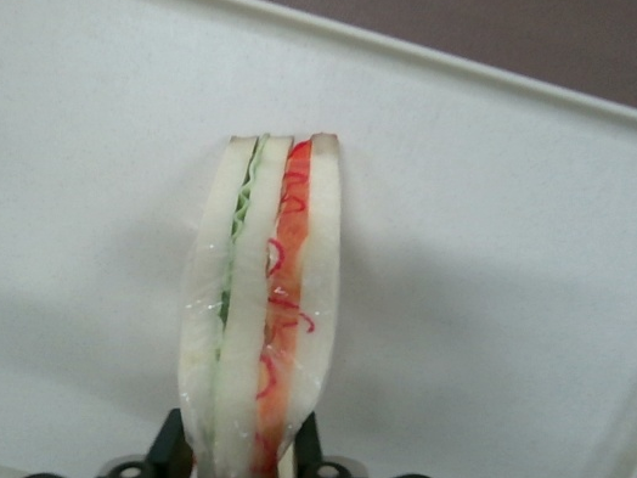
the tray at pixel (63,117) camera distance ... 203 mm
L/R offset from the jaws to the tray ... Left by 81 mm
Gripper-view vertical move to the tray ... Up
